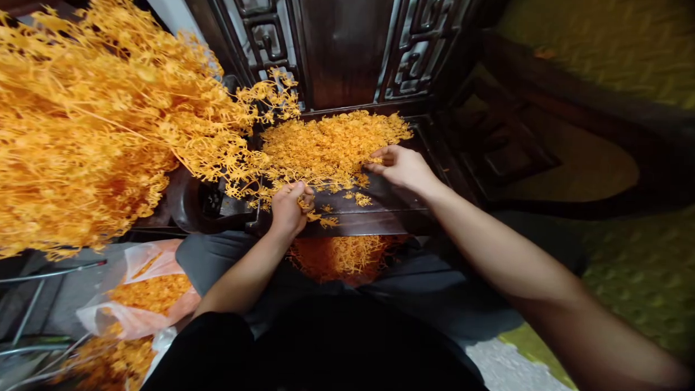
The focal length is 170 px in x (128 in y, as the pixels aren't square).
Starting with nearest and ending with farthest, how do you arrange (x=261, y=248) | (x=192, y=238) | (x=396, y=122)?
(x=261, y=248) → (x=192, y=238) → (x=396, y=122)

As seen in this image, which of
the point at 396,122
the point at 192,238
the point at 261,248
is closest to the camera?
the point at 261,248

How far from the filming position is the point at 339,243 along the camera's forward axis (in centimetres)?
57.2

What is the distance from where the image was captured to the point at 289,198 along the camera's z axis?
0.290m

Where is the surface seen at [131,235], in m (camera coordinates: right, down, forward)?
(-0.719, 0.181, 0.429)

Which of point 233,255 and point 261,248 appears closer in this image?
point 261,248

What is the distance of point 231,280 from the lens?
0.802 ft

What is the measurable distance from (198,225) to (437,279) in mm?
441

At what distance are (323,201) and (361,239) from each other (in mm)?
227

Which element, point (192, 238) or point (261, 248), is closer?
point (261, 248)

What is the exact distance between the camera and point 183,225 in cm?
21.0

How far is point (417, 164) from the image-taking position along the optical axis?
1.060 feet

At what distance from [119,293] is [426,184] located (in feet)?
2.863

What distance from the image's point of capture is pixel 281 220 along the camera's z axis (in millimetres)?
280

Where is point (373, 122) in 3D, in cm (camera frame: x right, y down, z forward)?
(6.6, -27.1, 52.8)

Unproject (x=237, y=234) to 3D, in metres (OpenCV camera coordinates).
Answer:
(-0.255, 0.121, 0.361)

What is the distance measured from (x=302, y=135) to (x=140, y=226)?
0.492 metres

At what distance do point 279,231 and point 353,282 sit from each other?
0.474m

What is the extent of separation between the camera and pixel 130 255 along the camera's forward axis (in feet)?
1.334

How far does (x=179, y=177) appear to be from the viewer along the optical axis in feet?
0.684

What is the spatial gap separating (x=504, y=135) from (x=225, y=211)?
999 mm

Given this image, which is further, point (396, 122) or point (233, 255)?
point (396, 122)

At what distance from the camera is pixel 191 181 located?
21.6 cm
